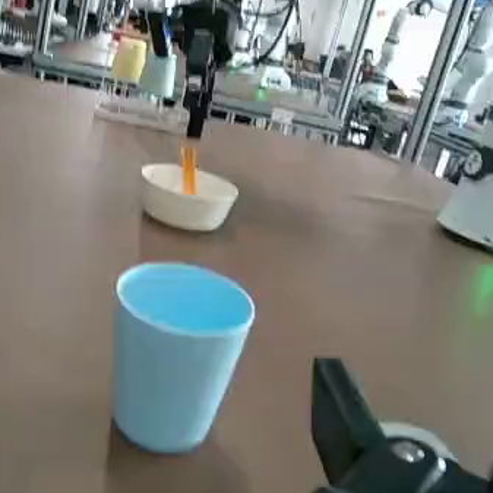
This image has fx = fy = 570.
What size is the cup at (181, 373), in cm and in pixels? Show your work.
Physical size ≈ 10.5 cm
Opposite edges: (179, 452), (186, 263)
Size in the image = sqrt((186 - 179)^2 + (452 - 263)^2) = 189 px
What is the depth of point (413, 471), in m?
0.09
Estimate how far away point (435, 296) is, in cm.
62.4
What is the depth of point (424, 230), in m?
0.88
